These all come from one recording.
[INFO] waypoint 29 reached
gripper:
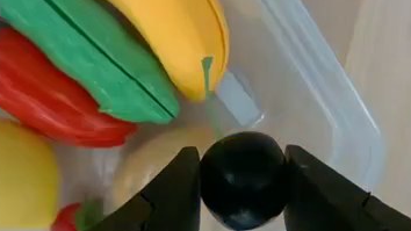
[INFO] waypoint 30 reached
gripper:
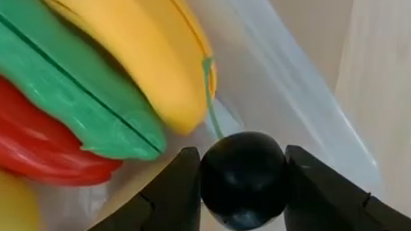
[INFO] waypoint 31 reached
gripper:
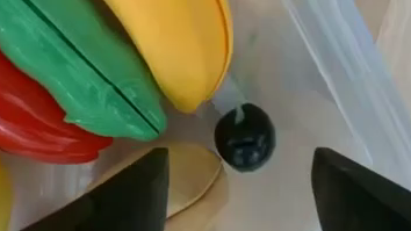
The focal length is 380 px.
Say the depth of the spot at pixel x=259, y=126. 135 millimetres
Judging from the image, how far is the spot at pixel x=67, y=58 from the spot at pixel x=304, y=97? 97 millimetres
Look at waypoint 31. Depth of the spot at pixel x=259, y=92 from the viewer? 156 millimetres
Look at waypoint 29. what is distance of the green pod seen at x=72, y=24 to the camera 141 millimetres
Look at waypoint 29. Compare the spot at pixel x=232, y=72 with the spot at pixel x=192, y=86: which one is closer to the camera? the spot at pixel x=192, y=86
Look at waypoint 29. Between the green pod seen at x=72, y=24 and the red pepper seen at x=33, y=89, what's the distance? 30 millimetres
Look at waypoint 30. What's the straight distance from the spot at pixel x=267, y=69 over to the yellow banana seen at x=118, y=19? 78 millimetres
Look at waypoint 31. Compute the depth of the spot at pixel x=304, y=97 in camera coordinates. 159 millimetres
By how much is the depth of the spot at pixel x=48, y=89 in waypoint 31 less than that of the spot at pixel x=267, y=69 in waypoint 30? 63 millimetres
